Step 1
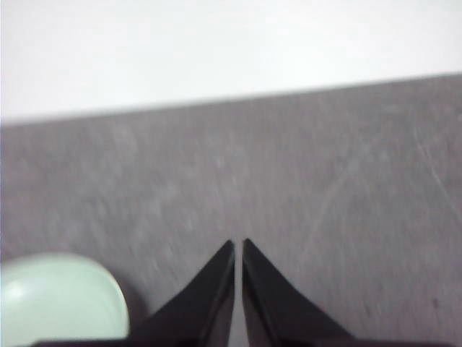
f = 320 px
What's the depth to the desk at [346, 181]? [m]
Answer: approximately 0.408 m
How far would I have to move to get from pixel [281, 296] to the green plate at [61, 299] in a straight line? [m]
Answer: approximately 0.291 m
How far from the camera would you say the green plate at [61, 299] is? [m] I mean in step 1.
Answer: approximately 0.299 m
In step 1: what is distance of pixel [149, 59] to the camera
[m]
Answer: approximately 0.671 m
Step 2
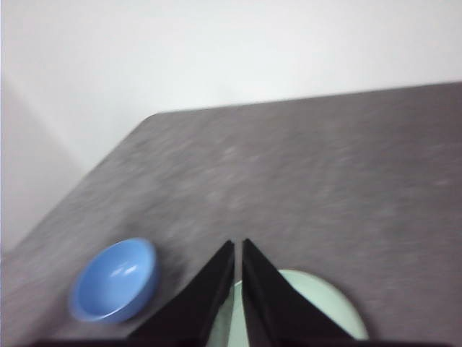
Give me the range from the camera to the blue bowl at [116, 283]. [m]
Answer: approximately 0.536 m
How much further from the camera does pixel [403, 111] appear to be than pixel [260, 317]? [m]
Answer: approximately 0.528 m
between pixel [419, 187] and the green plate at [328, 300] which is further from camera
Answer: pixel [419, 187]
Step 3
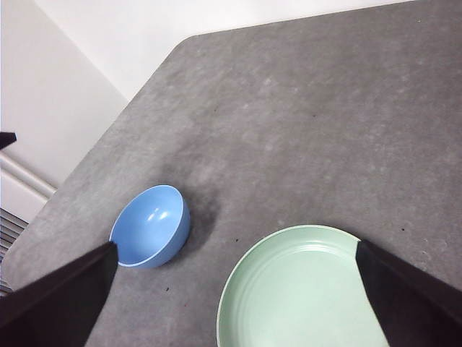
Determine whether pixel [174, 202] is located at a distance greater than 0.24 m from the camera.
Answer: yep
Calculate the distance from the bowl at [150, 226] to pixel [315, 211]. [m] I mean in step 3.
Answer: approximately 0.273 m
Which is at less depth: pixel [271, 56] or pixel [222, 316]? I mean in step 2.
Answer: pixel [222, 316]
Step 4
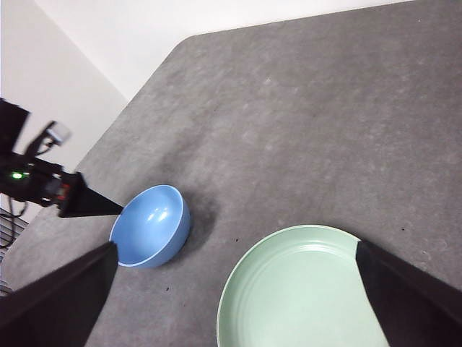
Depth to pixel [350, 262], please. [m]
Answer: approximately 0.367 m
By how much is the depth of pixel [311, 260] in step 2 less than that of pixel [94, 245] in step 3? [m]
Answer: 0.157 m
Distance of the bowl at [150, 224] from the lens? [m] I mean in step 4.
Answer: approximately 0.540 m
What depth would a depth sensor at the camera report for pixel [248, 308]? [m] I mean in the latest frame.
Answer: approximately 0.384 m
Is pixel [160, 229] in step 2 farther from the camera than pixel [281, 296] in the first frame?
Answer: yep
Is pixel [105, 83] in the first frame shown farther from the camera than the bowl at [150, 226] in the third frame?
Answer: yep
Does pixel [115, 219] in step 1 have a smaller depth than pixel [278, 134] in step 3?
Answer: yep
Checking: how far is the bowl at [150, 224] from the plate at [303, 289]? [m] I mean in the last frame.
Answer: approximately 0.279 m
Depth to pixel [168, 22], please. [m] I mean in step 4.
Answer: approximately 0.988 m
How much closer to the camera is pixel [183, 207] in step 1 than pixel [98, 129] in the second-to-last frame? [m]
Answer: 1.088 m
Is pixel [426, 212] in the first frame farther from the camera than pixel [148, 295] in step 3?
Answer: nope
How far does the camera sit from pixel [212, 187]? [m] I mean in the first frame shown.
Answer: approximately 0.431 m
